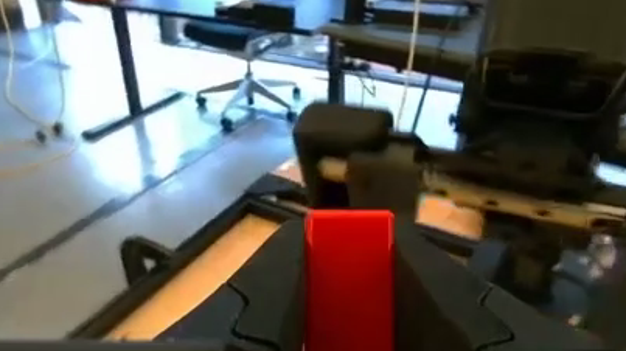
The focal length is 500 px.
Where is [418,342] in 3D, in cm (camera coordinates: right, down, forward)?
(1.6, 2.5, 7.7)

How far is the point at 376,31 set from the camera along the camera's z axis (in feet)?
3.32

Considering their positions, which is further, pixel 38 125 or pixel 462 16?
pixel 38 125

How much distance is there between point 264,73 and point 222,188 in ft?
4.06

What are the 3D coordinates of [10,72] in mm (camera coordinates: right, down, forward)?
(-2292, -781, 3661)

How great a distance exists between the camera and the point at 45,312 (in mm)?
1667

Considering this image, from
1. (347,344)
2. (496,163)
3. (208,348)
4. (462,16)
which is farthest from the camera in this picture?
(462,16)

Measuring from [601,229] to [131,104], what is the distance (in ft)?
10.27

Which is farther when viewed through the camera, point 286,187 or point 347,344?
point 286,187

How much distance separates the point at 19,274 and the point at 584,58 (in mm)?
2084

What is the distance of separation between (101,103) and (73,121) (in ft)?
0.98

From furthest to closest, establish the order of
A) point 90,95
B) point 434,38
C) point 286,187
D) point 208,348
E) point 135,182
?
1. point 90,95
2. point 135,182
3. point 434,38
4. point 286,187
5. point 208,348

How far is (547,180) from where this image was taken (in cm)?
19.8

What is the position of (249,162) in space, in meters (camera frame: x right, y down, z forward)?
(-0.331, -0.070, 2.586)

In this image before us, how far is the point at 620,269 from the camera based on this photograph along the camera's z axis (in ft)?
0.60

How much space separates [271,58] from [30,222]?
193.2 cm

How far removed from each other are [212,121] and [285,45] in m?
0.69

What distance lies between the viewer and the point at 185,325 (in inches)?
2.51

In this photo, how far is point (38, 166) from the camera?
8.198ft

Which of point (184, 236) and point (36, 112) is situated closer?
point (184, 236)

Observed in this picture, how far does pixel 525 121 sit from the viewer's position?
0.655 ft

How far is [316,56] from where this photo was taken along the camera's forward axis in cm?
337.8

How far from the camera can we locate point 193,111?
3138 millimetres
